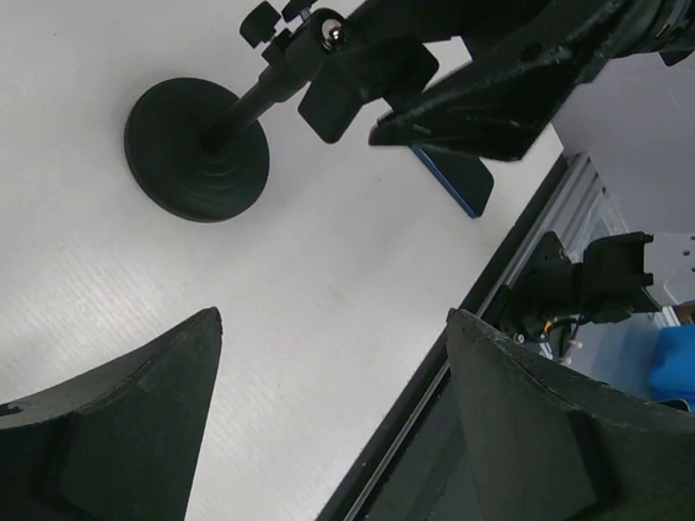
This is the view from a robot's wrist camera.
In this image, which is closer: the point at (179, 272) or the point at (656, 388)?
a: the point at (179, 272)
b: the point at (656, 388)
a
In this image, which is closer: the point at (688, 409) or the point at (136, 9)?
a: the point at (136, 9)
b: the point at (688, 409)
a
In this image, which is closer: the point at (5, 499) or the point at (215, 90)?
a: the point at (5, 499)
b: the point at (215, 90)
a
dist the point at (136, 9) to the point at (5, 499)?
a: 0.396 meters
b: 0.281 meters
a
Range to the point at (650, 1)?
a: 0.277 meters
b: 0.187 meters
b
